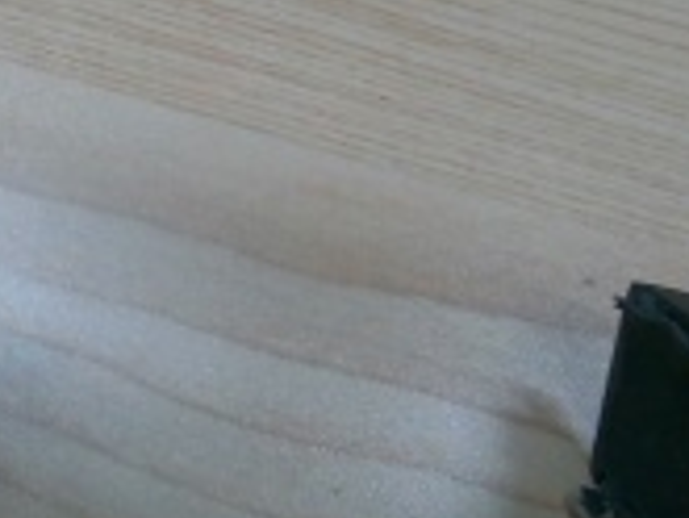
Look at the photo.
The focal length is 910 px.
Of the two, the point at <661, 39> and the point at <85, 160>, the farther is the point at <661, 39>.
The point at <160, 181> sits 12.0 centimeters from the camera.
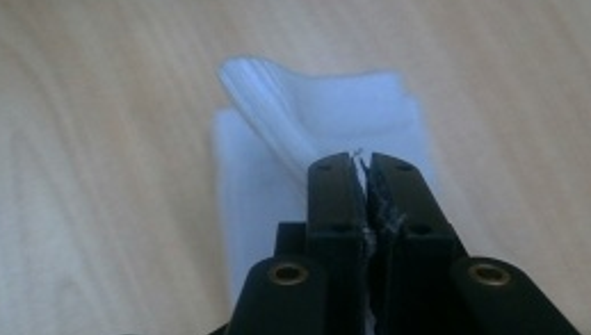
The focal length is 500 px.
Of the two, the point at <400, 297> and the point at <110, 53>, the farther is the point at <110, 53>.
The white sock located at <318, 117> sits 17.1 centimeters from the camera.
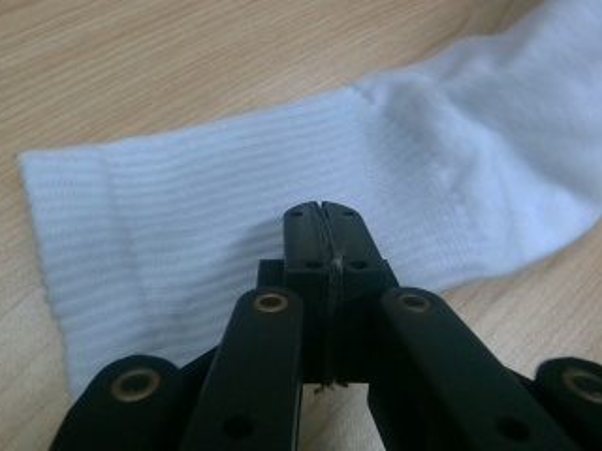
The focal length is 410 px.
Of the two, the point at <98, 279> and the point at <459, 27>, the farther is the point at <459, 27>.
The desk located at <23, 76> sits 12.3 centimeters from the camera.
